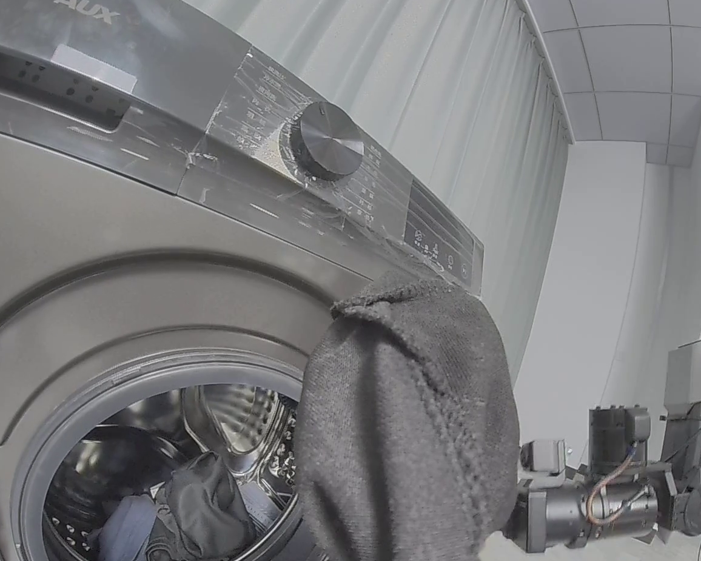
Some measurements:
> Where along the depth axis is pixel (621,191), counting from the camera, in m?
2.05 m
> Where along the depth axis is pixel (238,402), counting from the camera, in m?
0.55 m
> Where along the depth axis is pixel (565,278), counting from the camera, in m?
2.12 m
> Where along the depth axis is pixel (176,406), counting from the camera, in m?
0.45 m
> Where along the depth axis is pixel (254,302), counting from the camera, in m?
0.24 m
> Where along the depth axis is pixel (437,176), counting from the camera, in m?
1.21 m
